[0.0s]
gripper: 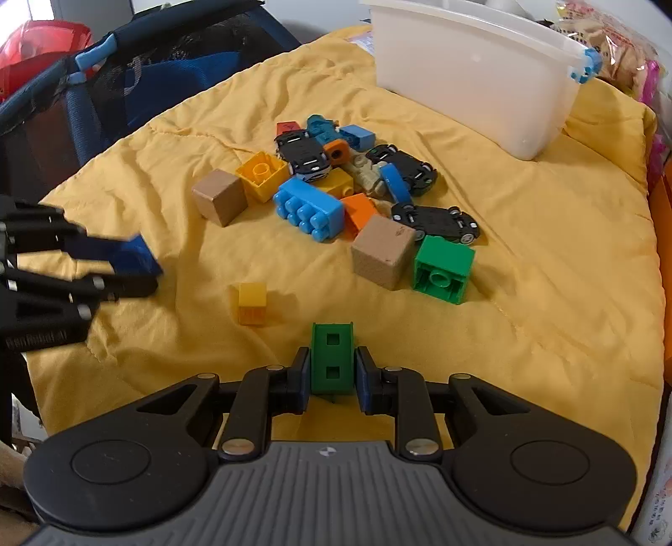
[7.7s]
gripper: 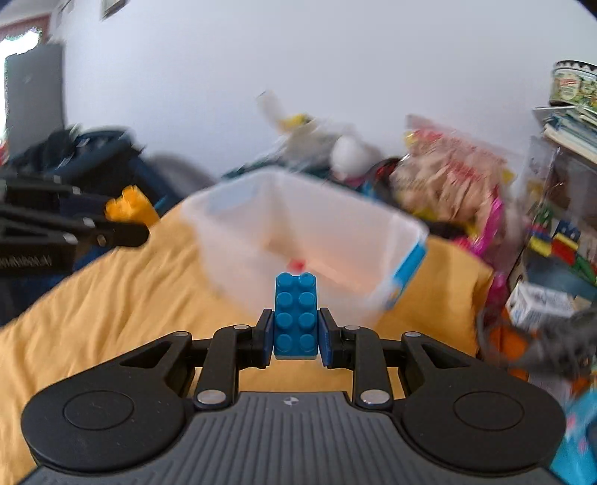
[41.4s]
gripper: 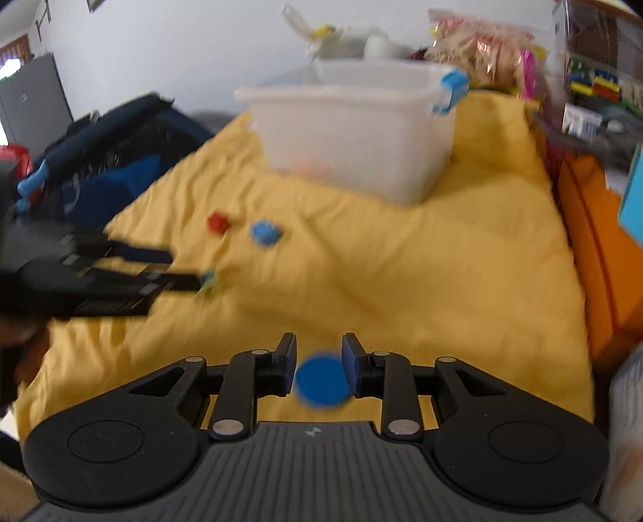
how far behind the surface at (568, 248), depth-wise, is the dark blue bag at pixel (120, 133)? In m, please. 0.307
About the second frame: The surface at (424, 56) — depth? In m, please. 0.451
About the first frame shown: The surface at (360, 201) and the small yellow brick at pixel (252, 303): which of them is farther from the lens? surface at (360, 201)
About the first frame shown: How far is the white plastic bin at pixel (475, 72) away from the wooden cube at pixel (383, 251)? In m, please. 0.243
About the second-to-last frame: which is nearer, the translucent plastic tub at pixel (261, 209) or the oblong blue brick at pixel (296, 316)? oblong blue brick
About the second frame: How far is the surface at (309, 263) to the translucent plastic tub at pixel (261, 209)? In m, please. 0.121
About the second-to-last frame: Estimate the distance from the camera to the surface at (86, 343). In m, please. 0.281
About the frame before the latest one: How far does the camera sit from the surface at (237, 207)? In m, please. 0.412
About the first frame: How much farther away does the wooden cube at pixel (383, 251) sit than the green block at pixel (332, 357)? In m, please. 0.043
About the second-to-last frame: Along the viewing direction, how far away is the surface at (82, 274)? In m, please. 0.381
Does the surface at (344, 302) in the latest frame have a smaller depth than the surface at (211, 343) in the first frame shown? No.
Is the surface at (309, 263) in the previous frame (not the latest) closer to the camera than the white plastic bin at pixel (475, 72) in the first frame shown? No.
